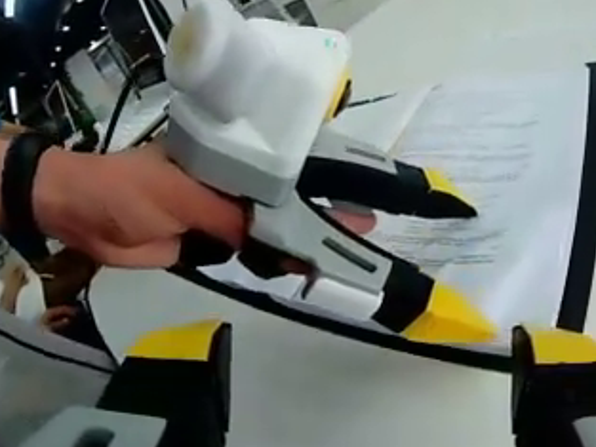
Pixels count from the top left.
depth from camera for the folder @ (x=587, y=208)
0.207 metres
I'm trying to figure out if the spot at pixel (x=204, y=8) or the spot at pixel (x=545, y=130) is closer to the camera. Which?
the spot at pixel (x=204, y=8)
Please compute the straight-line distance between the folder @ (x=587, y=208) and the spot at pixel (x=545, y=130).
0.094 metres
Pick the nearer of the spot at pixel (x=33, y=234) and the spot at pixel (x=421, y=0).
the spot at pixel (x=33, y=234)
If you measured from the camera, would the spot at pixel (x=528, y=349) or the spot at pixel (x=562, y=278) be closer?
the spot at pixel (x=528, y=349)
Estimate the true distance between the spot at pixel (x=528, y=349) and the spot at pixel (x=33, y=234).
0.240 metres
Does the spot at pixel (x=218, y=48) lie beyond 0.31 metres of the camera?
no
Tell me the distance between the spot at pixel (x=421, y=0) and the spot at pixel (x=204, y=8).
0.889 metres
